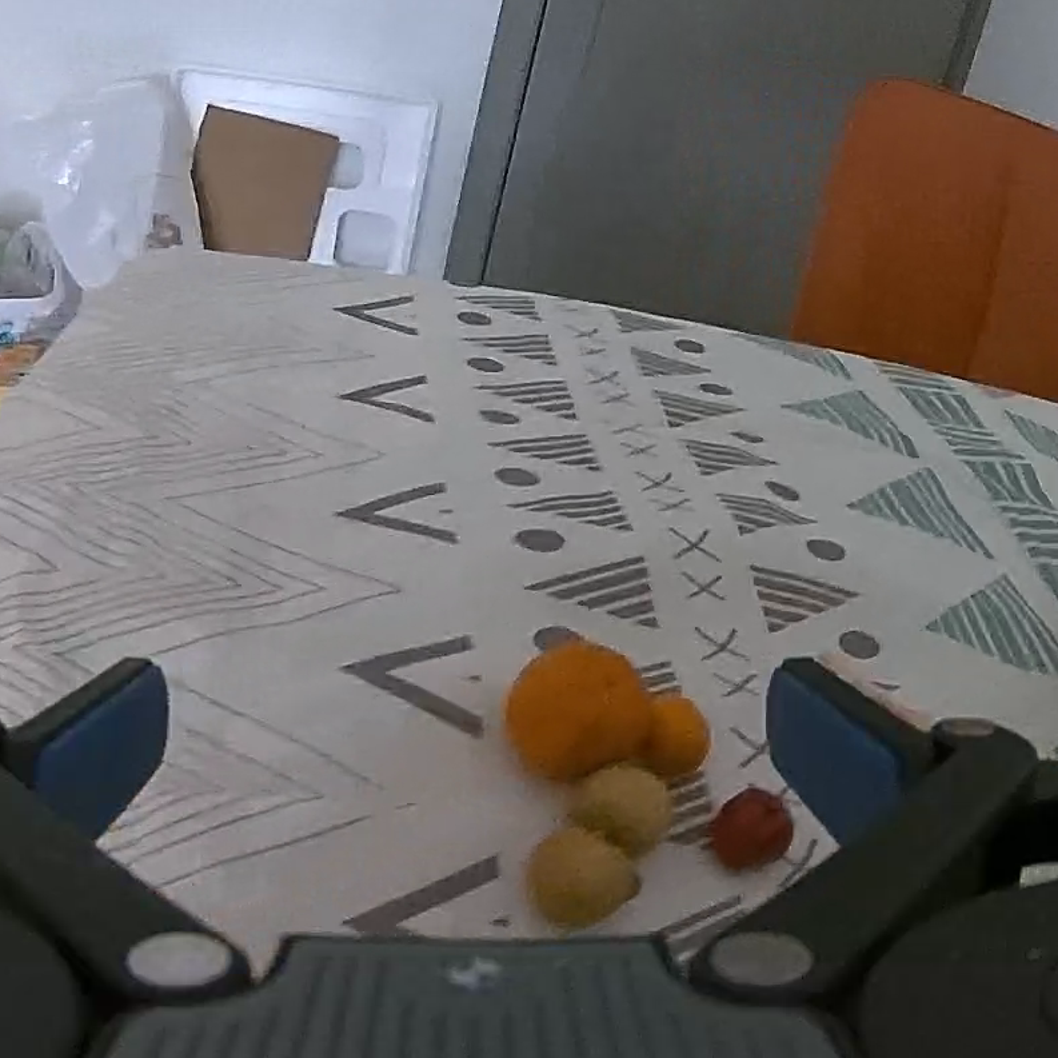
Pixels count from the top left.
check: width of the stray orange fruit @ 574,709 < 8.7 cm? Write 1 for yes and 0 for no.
1
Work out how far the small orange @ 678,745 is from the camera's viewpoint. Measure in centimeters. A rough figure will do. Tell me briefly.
Roughly 29 cm.
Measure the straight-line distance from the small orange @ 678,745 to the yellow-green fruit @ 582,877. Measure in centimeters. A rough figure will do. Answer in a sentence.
It comes to 6 cm.
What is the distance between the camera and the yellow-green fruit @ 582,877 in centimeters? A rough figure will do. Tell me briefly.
About 24 cm.
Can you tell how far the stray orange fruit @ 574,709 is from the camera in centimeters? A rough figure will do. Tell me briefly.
Roughly 27 cm from the viewpoint.
